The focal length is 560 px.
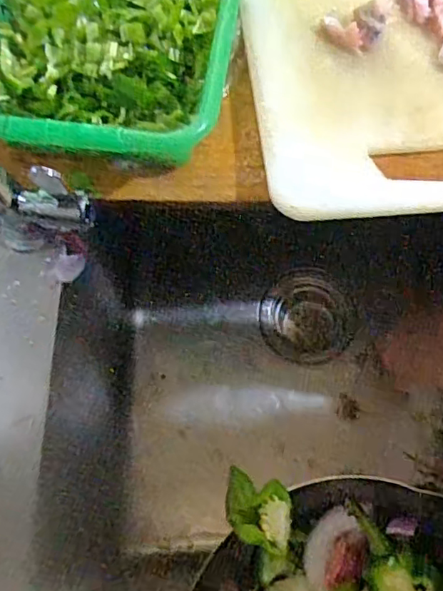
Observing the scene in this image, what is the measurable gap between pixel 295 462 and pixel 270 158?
345mm

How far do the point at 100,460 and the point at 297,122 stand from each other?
0.39 m

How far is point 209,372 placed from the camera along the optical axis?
644 mm

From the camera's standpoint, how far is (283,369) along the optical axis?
64.2cm

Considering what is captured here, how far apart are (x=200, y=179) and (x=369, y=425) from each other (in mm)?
343

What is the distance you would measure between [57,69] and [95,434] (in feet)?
1.19

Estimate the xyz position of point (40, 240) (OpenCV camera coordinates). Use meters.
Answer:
(-0.131, -0.041, 0.427)

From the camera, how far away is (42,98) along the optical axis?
0.39m

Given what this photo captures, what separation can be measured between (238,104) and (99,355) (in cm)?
32.1

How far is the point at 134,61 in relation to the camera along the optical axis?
1.296ft

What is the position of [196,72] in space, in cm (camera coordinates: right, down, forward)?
(-1.8, -16.8, 41.8)

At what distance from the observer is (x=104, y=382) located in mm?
621

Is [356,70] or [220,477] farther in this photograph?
[220,477]

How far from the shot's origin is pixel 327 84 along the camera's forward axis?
425 mm

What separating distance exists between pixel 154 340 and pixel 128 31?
347 millimetres

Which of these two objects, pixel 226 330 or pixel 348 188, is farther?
pixel 226 330

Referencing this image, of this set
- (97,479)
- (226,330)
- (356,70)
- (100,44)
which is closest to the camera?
(100,44)

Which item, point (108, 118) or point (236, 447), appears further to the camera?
point (236, 447)

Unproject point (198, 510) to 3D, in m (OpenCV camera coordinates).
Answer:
(-0.021, 0.219, 0.595)

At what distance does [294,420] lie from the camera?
620mm

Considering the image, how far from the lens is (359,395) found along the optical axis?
0.62 metres

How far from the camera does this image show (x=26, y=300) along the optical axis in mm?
426

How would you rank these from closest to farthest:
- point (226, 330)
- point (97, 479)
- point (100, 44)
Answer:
point (100, 44) < point (97, 479) < point (226, 330)
